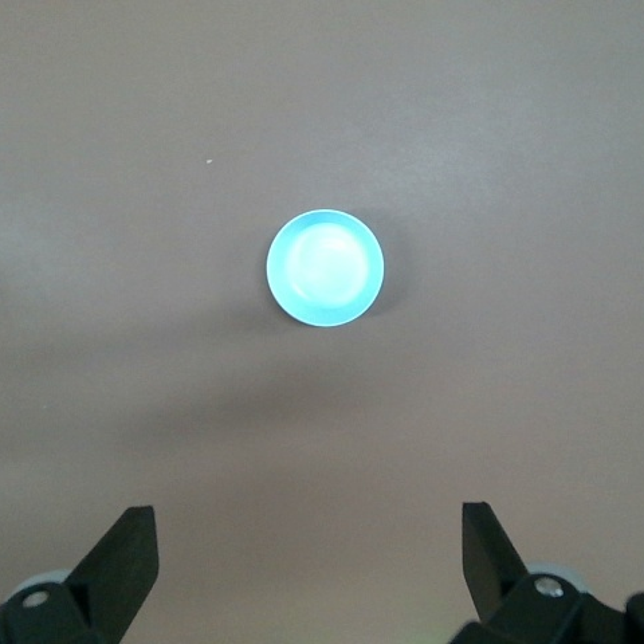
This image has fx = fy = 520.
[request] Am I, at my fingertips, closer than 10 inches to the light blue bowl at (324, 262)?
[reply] No.
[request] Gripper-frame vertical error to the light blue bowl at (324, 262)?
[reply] 3.1 inches up.
